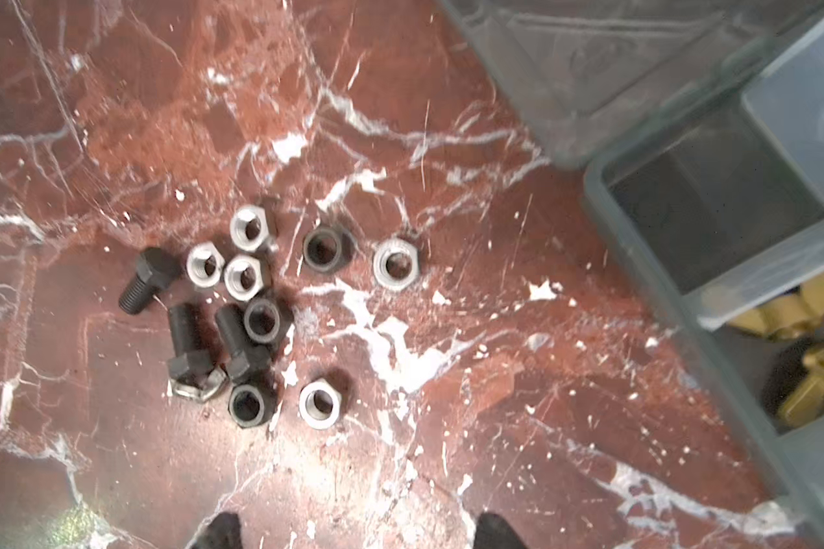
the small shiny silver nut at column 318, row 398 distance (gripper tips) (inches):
6.1
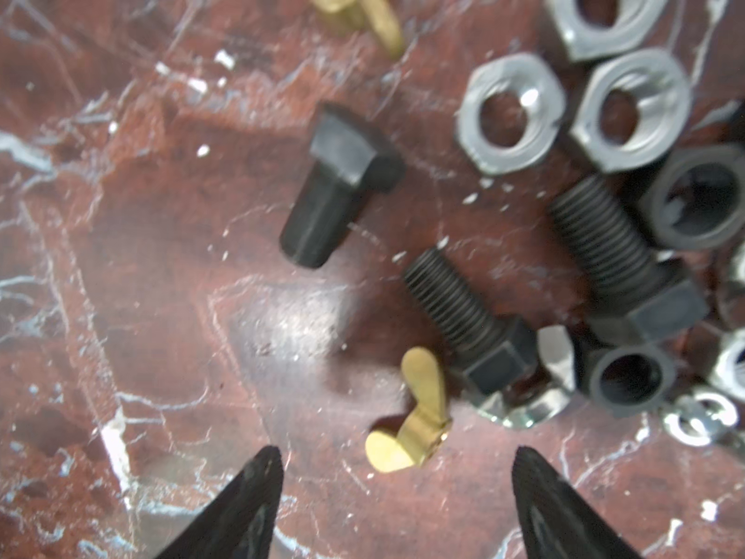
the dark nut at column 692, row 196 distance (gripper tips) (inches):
4.3
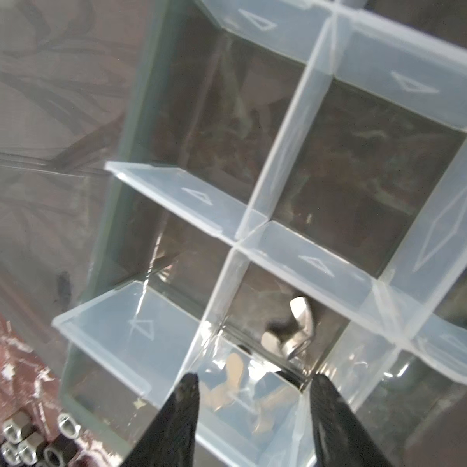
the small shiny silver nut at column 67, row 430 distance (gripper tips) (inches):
9.6
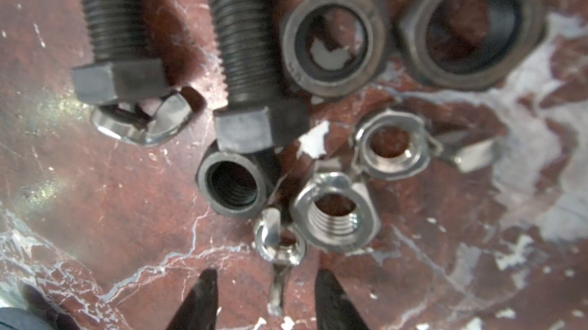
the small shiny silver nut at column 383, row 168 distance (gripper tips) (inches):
2.2
